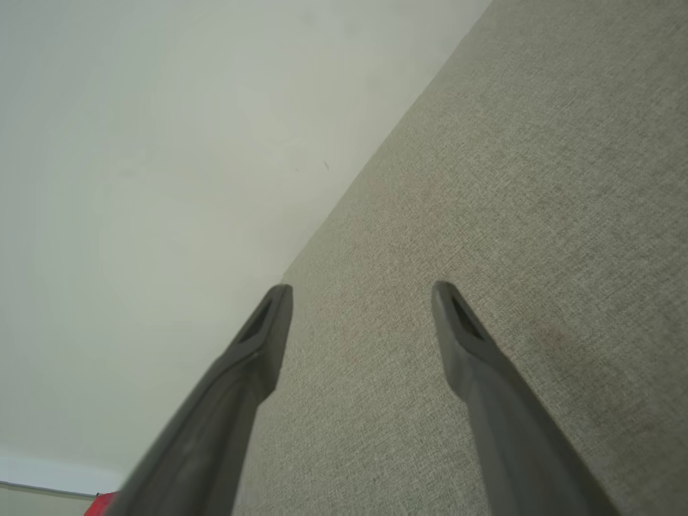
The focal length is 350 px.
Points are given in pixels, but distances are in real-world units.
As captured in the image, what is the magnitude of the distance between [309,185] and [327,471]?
45.6 centimetres

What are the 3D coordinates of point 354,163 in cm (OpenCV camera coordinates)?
(1.7, -15.3, 56.8)

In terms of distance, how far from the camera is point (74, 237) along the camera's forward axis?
604 millimetres

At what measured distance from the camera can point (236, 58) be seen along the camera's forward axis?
18.48 inches

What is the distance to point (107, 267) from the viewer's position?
25.50 inches

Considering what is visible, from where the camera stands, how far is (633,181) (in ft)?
0.430

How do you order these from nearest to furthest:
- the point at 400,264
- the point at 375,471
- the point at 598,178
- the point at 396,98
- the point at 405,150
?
the point at 598,178, the point at 375,471, the point at 400,264, the point at 405,150, the point at 396,98

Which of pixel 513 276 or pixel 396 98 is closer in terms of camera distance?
pixel 513 276

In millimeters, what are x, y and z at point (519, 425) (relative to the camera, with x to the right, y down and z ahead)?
(32, 30, 61)

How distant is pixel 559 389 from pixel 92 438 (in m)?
1.178

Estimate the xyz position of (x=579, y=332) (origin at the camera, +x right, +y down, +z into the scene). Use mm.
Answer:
(90, 29, 128)

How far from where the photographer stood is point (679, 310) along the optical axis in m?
0.105

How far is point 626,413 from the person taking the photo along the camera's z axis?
0.351ft

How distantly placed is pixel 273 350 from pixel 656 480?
120mm

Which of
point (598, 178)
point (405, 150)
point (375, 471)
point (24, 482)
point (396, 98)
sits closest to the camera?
point (598, 178)

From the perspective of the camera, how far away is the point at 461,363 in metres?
0.079

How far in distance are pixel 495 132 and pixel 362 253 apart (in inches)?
5.09

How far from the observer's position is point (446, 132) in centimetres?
26.3

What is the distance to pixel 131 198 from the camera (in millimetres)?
574

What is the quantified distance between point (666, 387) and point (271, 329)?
0.123 metres

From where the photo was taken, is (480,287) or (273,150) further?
(273,150)

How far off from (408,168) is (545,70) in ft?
0.379

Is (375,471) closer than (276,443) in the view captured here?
Yes
